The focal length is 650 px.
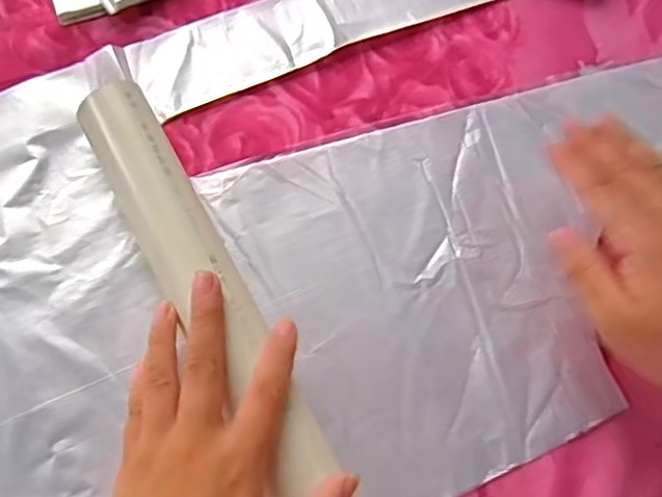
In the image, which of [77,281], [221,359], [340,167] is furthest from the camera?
[340,167]

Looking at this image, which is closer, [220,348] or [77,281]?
[220,348]

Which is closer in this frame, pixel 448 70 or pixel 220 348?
pixel 220 348

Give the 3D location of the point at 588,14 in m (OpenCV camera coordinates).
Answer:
(0.154, -0.143, 0.435)

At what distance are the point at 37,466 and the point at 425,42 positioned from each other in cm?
32.6

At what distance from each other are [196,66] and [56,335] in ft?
0.582

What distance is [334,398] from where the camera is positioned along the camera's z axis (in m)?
0.342

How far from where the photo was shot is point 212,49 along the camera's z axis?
0.393 metres

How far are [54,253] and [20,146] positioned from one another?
0.224 feet

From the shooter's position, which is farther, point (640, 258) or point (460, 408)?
point (460, 408)

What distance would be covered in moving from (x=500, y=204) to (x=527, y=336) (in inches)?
2.98

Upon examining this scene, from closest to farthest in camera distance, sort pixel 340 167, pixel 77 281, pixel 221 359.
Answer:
1. pixel 221 359
2. pixel 77 281
3. pixel 340 167

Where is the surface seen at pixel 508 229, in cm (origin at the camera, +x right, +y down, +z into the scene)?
(9.6, -1.0, 38.3)

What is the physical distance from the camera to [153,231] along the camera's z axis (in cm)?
32.5

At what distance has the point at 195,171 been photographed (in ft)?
1.216

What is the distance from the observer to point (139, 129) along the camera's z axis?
334 millimetres

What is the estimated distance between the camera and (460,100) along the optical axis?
406 millimetres

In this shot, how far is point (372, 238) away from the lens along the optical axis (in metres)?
0.371

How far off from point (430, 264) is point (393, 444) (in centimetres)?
9.9

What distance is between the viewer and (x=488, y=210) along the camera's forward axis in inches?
15.20

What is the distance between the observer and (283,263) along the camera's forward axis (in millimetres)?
360

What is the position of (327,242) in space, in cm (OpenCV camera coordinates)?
(-0.4, -0.3, 36.7)
